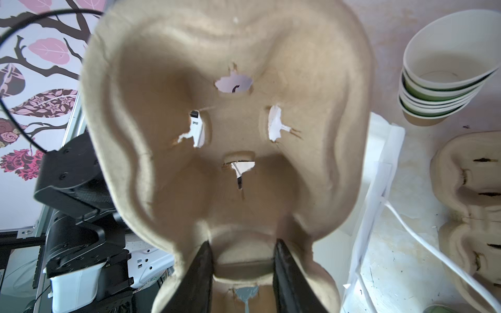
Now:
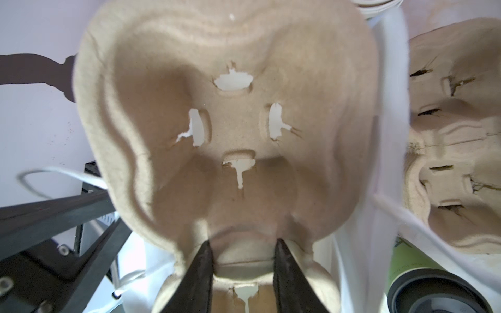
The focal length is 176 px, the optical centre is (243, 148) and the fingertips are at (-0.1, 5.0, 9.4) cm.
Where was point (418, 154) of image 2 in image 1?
[462, 221]
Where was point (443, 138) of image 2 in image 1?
[488, 215]
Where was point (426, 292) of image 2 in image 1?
out of view
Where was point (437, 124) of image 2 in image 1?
[486, 203]
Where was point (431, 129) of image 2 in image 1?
[480, 205]
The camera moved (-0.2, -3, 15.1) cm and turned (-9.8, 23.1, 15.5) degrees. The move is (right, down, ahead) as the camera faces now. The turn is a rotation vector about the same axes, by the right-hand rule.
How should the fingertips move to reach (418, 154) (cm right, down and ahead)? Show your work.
In image 1: (462, 221)
Lens distortion: small
Without the rotation = (462, 221) rotated by (9.8, -23.1, -15.5) degrees = (339, 138)
Disparity in x = 339 - 418 = -79 px
Pixels from centre = 339 - 243 = 96 px
Depth = (focal length × move right - pixels from centre × move ahead) / disparity = (176 × (-0.2) - 96 × 15.1) / (-79) = (-35.2 - 1449.6) / (-79) = -1484.8 / (-79) = 18.8 cm
Right of the camera = (x - centre x) × depth / focal length = (418 - 243) × 18.8 / 176 = 18.7 cm
Down from the camera = (y - centre y) × depth / focal length = (154 - 148) × 18.8 / 176 = 0.6 cm
Offset = (right, down, depth) - fingertips = (18.7, 0.6, 18.8) - (-0.1, 5.0, 9.4) = (18.8, -4.4, 9.4) cm
If I closed now, would that point be between the fingertips? no
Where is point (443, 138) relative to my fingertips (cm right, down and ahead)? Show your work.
In image 1: (488, 215)
Lens distortion: small
Without the rotation = (488, 215) rotated by (9.8, -23.1, -15.5) degrees = (350, 130)
Disparity in x = 350 - 443 = -93 px
Pixels from centre = 350 - 243 = 107 px
Depth = (focal length × move right - pixels from centre × move ahead) / disparity = (176 × (-0.2) - 107 × 15.1) / (-93) = (-35.2 - 1615.7) / (-93) = -1650.9 / (-93) = 17.8 cm
Right of the camera ≈ 20.4 cm
Down from the camera ≈ -0.9 cm
Offset = (right, down, depth) - fingertips = (20.4, -0.9, 17.8) - (-0.1, 5.0, 9.4) = (20.5, -5.9, 8.4) cm
If I closed now, would that point be between the fingertips? no
